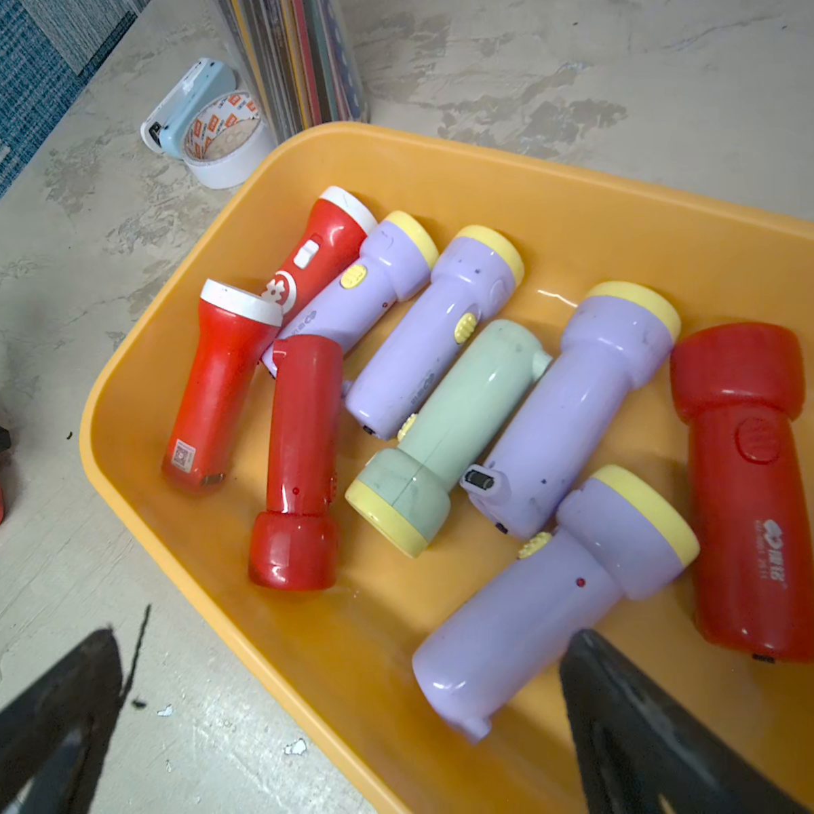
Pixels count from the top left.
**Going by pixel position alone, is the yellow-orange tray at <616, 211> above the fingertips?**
Yes.

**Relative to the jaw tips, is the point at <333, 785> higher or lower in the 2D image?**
The point at <333, 785> is lower in the 2D image.

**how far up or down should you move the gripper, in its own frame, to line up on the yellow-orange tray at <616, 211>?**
The gripper should go 6.7 cm up.

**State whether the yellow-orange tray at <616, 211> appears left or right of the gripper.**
Hmm, right.

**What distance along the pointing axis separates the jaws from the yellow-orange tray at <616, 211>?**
Around 16.9 cm to go.

